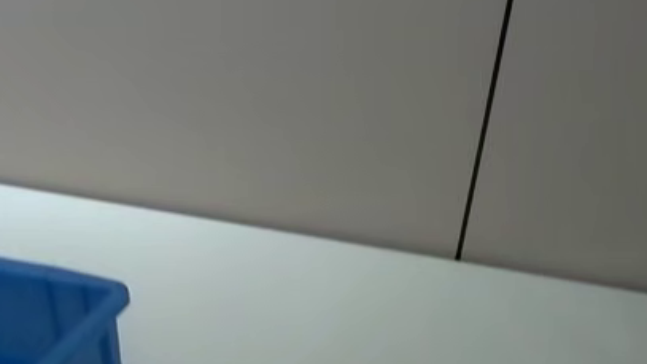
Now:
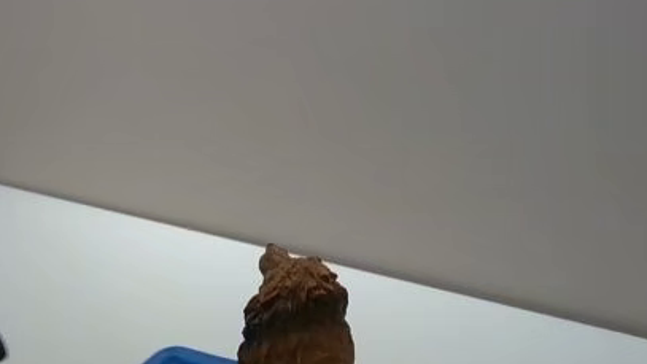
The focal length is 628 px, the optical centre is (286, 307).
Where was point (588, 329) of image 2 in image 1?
[290, 237]
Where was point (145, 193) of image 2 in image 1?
out of view
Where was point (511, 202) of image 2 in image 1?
[220, 128]
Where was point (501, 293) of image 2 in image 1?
[221, 213]
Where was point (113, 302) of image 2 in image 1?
out of view
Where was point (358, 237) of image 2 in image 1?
[93, 170]
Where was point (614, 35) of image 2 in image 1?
out of view
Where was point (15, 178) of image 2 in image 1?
out of view
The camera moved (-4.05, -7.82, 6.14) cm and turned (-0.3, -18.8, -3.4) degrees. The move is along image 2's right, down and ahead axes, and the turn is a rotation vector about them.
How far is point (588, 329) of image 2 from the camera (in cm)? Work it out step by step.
Match in image 1: (290, 237)
Lens distortion: small
With the camera's turn undone = (290, 237) rotated by (0.3, 18.8, 3.4) degrees = (509, 236)
Shift in y = 236 - 329 = -93 px
Pixels from centre = 236 - 307 = -71 px
Depth = (focal length * move down - pixels from centre * move ahead) / shift = (628 * (-7.82) - (-71) * 6.14) / (-93) = (-4910.96 - (-435.94)) / (-93) = -4475.02 / (-93) = 48.1 cm
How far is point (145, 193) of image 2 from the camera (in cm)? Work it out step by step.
Match in image 1: out of view, so can't triangulate
Depth: about 71.4 cm
